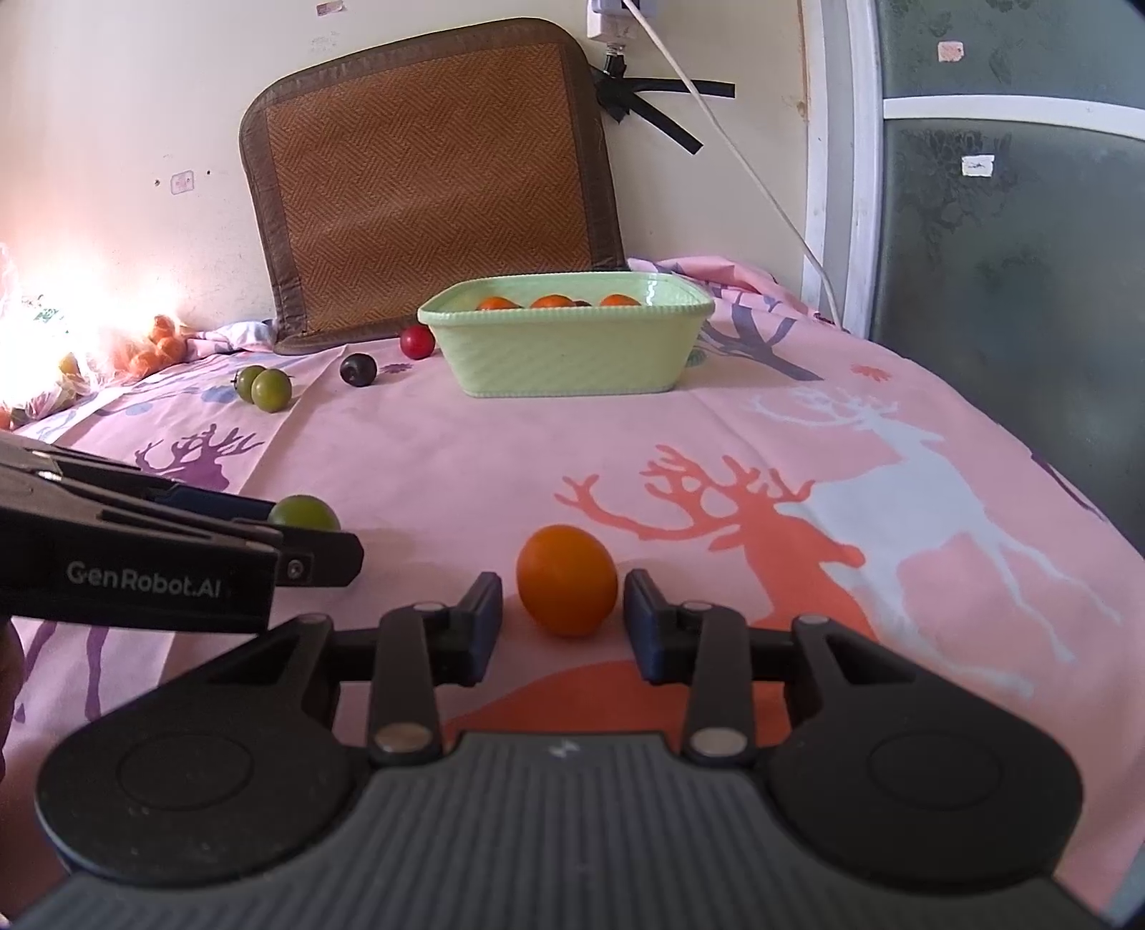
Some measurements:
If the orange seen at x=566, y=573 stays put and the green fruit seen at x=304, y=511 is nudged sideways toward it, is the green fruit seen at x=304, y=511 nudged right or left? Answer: Right
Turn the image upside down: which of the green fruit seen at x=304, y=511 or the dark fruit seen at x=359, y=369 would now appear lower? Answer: The dark fruit
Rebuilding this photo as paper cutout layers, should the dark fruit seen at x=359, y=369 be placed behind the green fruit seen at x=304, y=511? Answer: Yes
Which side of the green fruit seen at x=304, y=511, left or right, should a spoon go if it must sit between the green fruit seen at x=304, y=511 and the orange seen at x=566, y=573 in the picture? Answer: Right
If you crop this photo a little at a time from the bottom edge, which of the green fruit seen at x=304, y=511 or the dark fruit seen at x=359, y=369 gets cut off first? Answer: The green fruit
